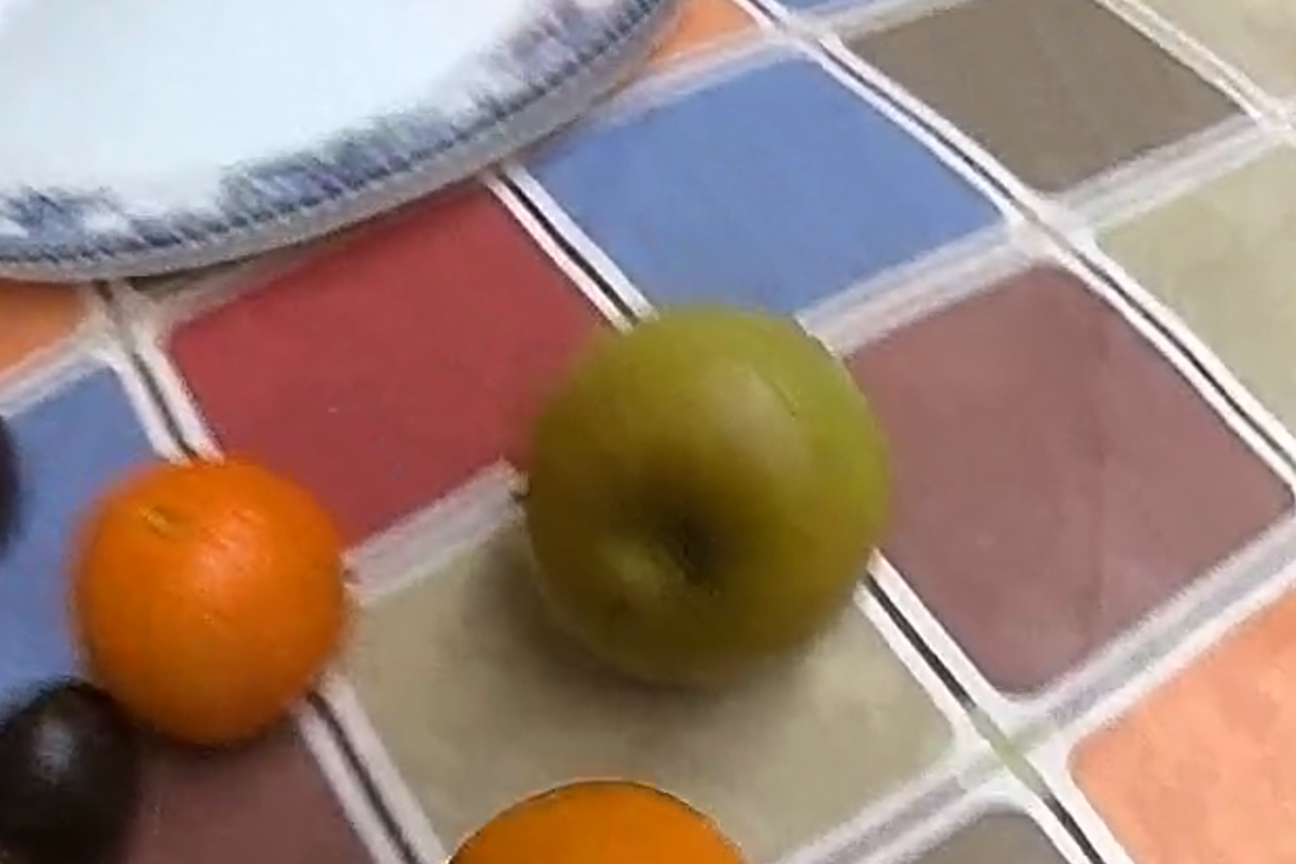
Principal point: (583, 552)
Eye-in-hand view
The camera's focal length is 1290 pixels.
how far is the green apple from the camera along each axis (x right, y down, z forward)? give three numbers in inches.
(0.5, -0.6, 5.9)
